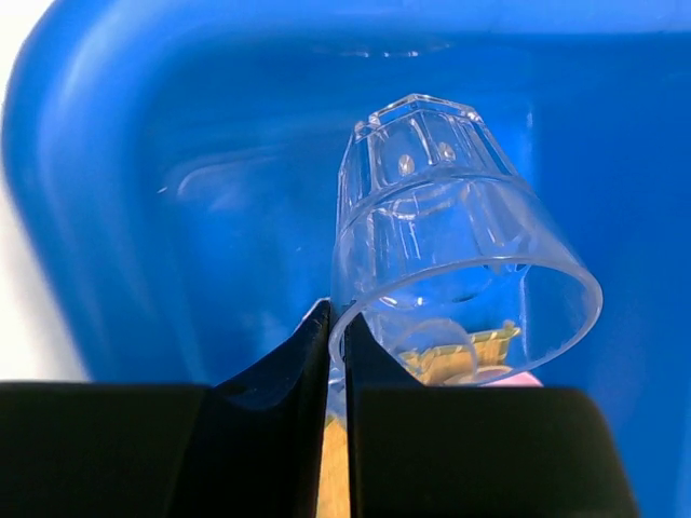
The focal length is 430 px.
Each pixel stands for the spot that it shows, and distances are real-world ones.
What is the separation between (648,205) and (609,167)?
0.124 ft

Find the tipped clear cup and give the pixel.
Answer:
(452, 248)

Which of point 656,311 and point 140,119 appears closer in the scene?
point 140,119

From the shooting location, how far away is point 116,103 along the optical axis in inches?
7.62

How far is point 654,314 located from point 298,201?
28.0 centimetres

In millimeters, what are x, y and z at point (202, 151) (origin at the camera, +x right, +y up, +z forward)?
(-81, 56, 225)

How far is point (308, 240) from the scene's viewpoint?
27.1 cm

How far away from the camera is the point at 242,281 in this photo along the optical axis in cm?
25.0

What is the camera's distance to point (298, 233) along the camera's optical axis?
26.6 centimetres

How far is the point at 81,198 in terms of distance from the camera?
195 millimetres

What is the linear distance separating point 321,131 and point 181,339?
0.479 feet

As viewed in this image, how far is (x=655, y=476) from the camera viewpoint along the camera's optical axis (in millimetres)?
357

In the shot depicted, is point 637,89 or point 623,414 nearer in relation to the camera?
point 637,89

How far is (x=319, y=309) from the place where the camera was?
0.14m

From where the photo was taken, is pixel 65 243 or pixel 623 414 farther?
pixel 623 414

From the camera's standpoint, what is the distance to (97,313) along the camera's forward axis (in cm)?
21.0

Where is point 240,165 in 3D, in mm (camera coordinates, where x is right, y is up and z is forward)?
(-65, 51, 238)

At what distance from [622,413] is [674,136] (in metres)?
0.24
